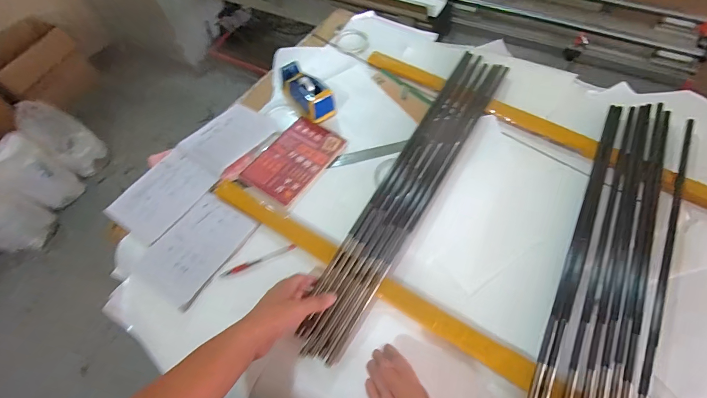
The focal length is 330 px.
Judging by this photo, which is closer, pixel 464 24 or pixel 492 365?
pixel 492 365

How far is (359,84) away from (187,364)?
2.222 ft

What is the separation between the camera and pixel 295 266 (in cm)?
59.8

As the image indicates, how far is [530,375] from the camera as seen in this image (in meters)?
0.463

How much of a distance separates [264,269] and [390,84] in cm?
53.0

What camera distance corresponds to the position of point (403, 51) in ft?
2.915

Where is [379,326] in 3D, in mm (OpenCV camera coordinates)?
(41, 202, 528)

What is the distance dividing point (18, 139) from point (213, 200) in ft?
4.513

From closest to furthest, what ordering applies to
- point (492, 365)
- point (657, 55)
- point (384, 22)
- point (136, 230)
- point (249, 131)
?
point (492, 365), point (136, 230), point (249, 131), point (384, 22), point (657, 55)

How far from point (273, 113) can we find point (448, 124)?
39.6 cm

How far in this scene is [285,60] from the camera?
0.815 meters

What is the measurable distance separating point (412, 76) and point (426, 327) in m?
0.584

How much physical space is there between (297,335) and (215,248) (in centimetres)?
22.5

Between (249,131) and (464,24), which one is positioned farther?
(464,24)

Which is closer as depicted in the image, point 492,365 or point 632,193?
point 492,365

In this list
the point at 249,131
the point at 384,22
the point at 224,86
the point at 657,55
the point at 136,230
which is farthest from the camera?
the point at 224,86

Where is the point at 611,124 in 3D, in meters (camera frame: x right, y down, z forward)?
(0.530, -0.153, 0.689)

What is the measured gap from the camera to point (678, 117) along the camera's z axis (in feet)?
2.249

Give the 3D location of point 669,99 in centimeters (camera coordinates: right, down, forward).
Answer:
(66.5, -20.9, 70.5)

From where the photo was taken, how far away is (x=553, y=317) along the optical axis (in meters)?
0.502

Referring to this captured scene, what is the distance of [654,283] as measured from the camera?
0.521m

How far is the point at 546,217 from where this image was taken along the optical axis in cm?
59.9

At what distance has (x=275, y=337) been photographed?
1.456 ft
